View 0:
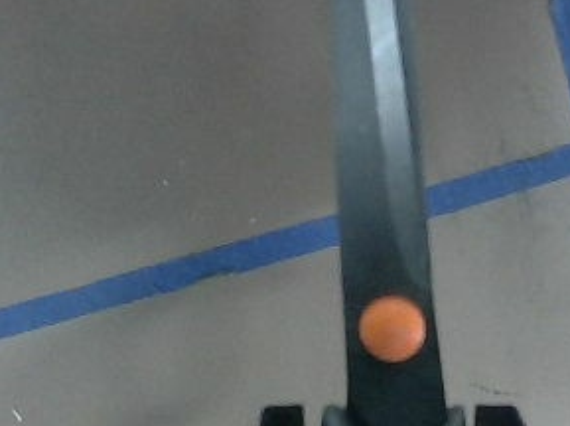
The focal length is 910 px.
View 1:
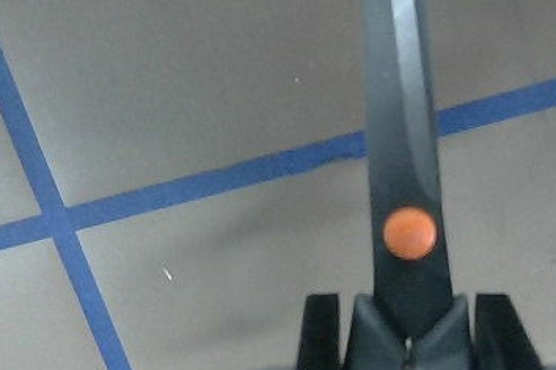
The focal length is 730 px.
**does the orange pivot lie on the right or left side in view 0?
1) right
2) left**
1

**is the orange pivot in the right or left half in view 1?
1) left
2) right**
2

